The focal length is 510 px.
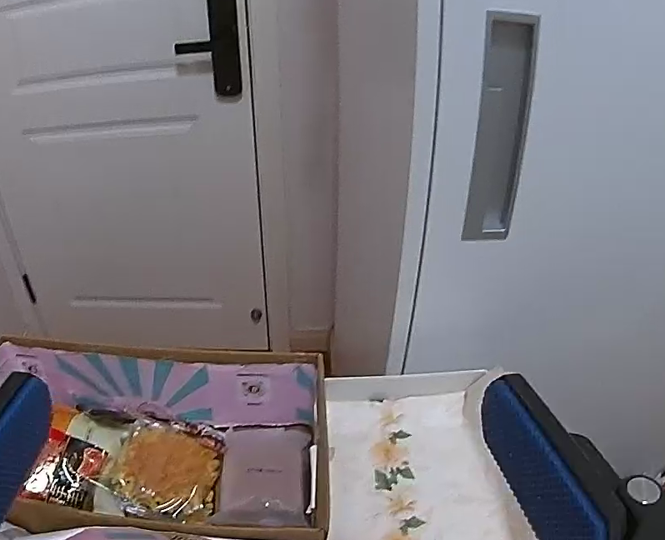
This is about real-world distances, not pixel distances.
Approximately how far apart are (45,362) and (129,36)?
2.841ft

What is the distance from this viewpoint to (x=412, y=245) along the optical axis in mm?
443

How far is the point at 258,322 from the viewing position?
4.974ft

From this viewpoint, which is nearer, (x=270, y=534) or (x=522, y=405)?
(x=522, y=405)

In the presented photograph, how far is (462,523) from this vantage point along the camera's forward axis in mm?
398

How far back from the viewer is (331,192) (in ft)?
4.198

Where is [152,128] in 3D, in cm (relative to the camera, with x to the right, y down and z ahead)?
(-42.7, -33.8, 114.1)

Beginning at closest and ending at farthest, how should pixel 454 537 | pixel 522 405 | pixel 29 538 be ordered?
pixel 522 405 < pixel 29 538 < pixel 454 537

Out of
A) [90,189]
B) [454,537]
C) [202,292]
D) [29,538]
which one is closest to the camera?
[29,538]

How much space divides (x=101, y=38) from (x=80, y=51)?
0.063 metres

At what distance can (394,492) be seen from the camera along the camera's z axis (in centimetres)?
42.6

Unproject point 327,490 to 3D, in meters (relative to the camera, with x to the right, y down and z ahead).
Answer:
(0.000, 0.147, 0.321)

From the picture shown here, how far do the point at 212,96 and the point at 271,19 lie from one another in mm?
227

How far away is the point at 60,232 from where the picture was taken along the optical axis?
128.7 cm

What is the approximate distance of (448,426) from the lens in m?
0.486

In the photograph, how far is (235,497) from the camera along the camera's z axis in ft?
1.250

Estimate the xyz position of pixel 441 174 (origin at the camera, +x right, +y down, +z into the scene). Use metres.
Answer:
(0.089, -0.076, 0.405)

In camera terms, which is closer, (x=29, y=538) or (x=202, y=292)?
(x=29, y=538)

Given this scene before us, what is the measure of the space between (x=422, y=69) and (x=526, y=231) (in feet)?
0.596

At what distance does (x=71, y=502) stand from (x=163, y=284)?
43.62 inches

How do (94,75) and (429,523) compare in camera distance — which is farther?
(94,75)

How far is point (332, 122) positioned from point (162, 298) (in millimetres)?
719

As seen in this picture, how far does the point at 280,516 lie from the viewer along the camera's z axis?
0.373 metres
